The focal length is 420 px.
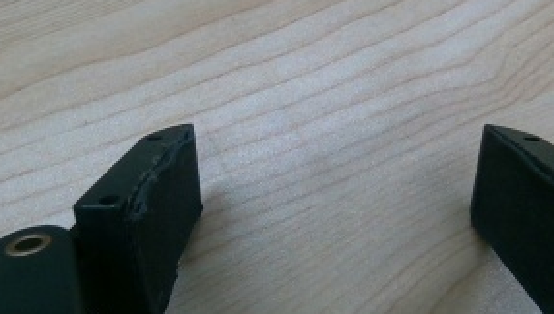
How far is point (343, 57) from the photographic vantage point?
0.413 ft

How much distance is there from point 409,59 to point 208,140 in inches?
2.52

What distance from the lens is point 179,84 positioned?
0.12 metres

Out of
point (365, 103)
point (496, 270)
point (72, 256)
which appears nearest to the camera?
point (72, 256)

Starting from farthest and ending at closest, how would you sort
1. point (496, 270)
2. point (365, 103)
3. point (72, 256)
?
point (365, 103) → point (496, 270) → point (72, 256)

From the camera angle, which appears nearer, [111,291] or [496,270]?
[111,291]

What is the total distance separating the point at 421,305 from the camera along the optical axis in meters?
0.09

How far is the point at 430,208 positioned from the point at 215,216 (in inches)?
2.13

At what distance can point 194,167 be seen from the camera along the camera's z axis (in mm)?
92

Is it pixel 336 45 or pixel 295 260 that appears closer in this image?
pixel 295 260

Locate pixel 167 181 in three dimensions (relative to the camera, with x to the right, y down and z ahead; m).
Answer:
(-0.020, 0.004, 0.079)

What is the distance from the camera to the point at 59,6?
0.461 feet

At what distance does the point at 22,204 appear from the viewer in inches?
4.36

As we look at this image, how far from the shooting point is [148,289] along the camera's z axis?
7.1 cm

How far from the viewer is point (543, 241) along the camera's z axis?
6.9 centimetres

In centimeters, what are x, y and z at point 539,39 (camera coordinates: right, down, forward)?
(8.1, -3.6, 12.5)

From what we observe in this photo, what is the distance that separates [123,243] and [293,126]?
61 millimetres

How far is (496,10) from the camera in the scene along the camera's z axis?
13.1 centimetres

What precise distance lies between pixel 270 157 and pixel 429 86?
0.167 feet

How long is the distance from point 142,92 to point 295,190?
0.176ft

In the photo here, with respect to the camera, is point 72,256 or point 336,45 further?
point 336,45

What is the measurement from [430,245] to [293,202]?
0.04 meters

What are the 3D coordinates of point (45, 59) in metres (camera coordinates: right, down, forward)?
(-0.069, -0.029, 0.131)
